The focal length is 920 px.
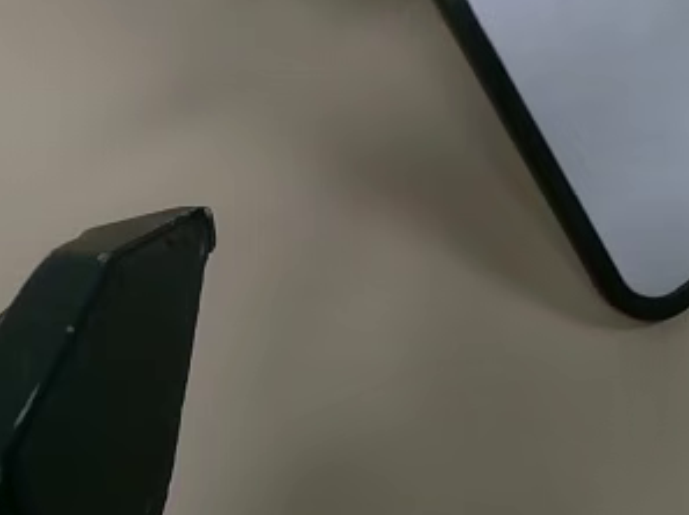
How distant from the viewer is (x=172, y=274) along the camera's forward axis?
0.093 meters

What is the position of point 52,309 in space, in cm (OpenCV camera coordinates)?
(-2.2, 0.4, 7.3)

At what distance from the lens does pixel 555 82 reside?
0.509ft

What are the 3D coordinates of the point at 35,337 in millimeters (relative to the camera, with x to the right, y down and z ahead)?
(-23, 6, 71)

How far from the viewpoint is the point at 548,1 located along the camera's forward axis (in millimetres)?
153

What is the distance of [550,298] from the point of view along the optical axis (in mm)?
174

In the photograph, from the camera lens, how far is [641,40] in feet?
0.526

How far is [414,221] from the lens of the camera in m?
0.176

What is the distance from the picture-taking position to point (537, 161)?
0.155 meters

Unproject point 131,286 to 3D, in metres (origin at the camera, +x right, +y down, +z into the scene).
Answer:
(-0.018, 0.002, 0.081)

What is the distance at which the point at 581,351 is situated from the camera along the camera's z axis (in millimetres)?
169

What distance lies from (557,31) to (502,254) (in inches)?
1.76

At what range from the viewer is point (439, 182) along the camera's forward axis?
17.8cm
